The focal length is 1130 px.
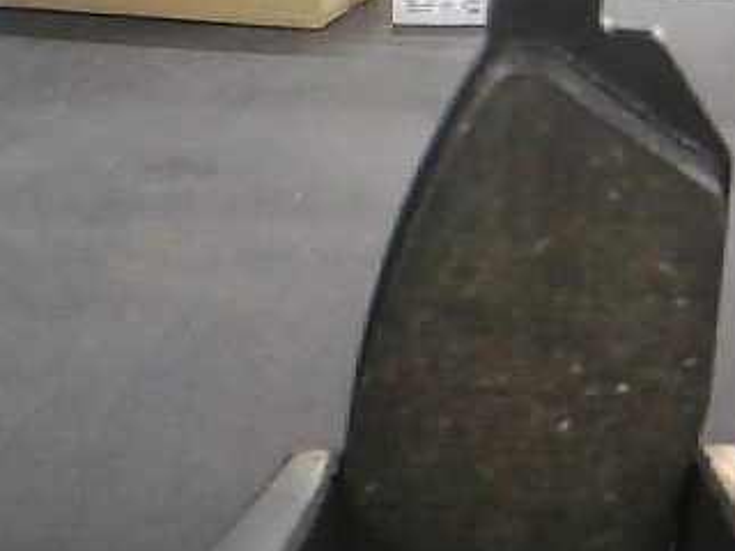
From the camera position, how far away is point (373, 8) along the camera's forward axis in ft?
5.075

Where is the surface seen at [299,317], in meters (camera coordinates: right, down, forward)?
(-0.043, 0.027, 0.744)

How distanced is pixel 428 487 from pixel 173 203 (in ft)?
2.729

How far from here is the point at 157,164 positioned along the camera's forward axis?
3.315ft

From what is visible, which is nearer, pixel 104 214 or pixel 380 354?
pixel 380 354

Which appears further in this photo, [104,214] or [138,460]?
[104,214]

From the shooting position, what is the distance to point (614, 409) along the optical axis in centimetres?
11.8

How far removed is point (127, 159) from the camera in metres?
1.025

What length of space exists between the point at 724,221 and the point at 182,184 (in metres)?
0.875

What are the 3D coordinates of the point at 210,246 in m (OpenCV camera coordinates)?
(-0.114, -0.021, 0.852)

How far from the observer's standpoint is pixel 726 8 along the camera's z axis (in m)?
1.498

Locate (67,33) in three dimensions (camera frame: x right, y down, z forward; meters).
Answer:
(-0.361, -0.296, 1.442)

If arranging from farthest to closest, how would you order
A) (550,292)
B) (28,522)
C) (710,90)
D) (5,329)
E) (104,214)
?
(710,90) > (104,214) > (5,329) > (28,522) > (550,292)

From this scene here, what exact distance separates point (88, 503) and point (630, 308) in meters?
0.514

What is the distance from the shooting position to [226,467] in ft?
1.991

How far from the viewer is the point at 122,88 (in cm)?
122.3

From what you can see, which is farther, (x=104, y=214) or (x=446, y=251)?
(x=104, y=214)

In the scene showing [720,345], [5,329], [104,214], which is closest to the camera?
[720,345]

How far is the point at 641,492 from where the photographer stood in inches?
4.74

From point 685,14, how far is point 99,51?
741 mm

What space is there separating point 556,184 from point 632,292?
1.4 centimetres

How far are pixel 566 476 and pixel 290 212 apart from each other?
2.599 ft

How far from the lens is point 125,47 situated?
137.9cm
